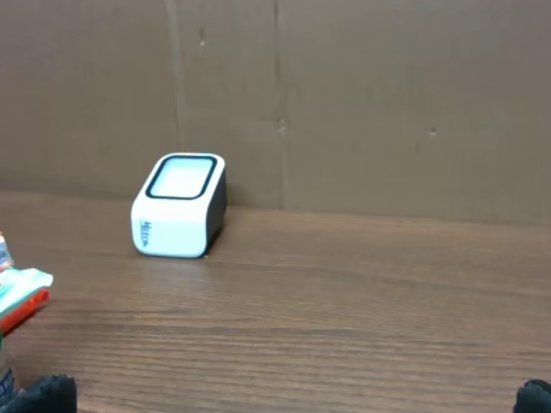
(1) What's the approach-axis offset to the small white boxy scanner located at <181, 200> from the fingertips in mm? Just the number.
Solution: 414
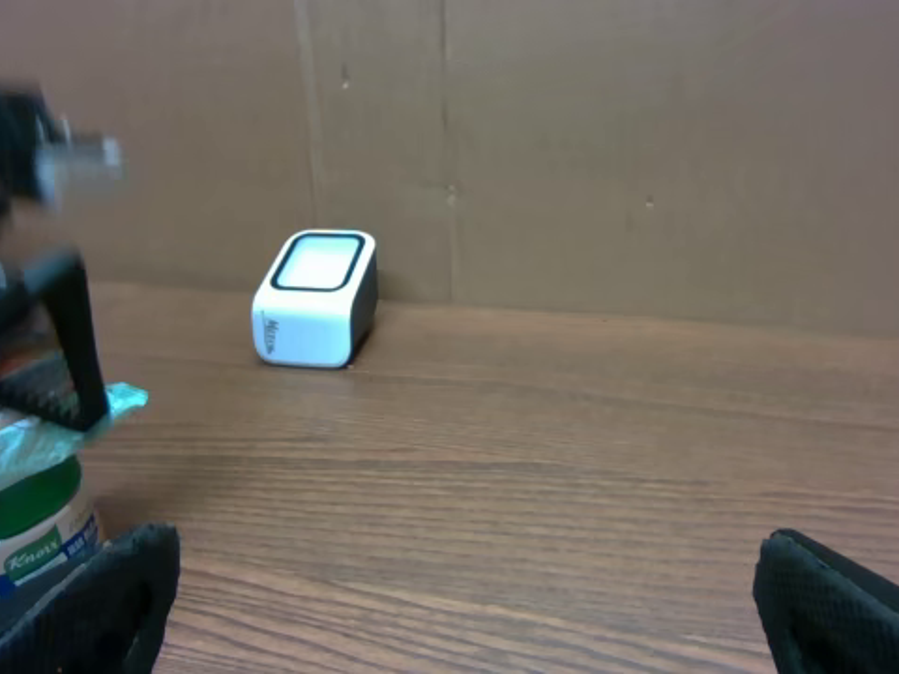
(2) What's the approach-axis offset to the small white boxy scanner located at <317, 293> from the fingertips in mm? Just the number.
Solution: 415
